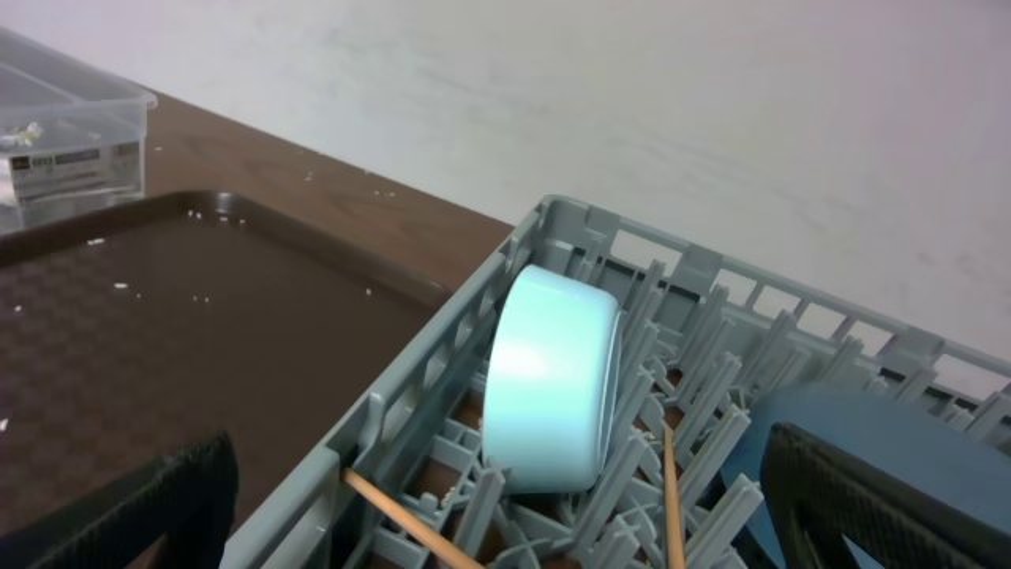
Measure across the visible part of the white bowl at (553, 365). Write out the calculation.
Actual size ≈ 10.1 cm
Edge pixels: (538, 492), (565, 277)
Size in pixels = sqrt((565 - 538)^2 + (492 - 277)^2) = 217 px
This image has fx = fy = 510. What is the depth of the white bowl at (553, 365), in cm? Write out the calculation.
Distance = focal length * actual size / size in pixels = 510 * 10.1 / 217 = 23.7 cm
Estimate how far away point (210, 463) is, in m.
0.081
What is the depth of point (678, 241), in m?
0.463
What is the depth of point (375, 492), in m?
0.186
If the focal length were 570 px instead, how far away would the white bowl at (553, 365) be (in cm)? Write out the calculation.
Distance = focal length * actual size / size in pixels = 570 * 10.1 / 217 = 26.5 cm
